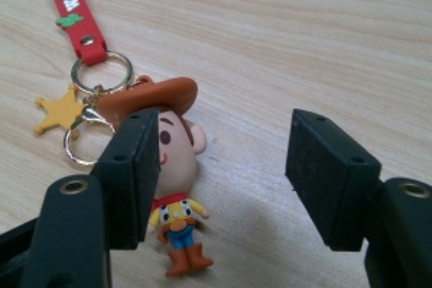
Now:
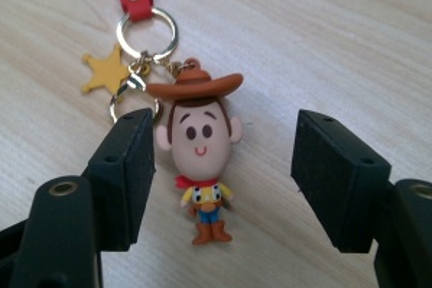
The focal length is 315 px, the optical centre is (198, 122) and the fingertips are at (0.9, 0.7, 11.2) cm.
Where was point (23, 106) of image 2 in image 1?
out of view
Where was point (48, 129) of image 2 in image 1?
out of view
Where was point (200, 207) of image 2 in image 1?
[169, 227]
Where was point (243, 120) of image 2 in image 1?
[206, 137]
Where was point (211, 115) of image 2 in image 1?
[168, 121]
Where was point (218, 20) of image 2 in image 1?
[170, 55]
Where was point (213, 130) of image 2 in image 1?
[171, 137]
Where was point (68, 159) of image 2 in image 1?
[16, 205]
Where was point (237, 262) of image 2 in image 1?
out of view
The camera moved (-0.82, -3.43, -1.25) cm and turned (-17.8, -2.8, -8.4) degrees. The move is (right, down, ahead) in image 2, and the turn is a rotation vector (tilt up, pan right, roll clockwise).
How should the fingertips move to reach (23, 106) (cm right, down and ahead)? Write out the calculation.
Same point in image 1: out of view, so can't triangulate
Depth by eye ~ 14.9 cm
Right of the camera = (x - centre x) * depth / focal length = (23 - 198) * 14.9 / 315 = -8.3 cm
Down from the camera = (y - centre y) * depth / focal length = (106 - 122) * 14.9 / 315 = -0.8 cm
From the fingertips = (right, down, depth) - fingertips = (-8.3, -0.8, 14.9) - (0.9, 0.7, 11.2) = (-9.2, -1.5, 3.7) cm
Between the fingers? no
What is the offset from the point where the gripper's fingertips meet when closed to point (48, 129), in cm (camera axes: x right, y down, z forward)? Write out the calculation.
Same point in image 1: out of view, so can't triangulate
Depth by eye ~ 14.6 cm
Right of the camera = (x - centre x) * depth / focal length = (48 - 198) * 14.6 / 315 = -7.0 cm
Down from the camera = (y - centre y) * depth / focal length = (129 - 122) * 14.6 / 315 = 0.3 cm
From the fingertips = (right, down, depth) - fingertips = (-7.0, 0.3, 14.6) - (0.9, 0.7, 11.2) = (-7.9, -0.4, 3.4) cm
Between the fingers? no
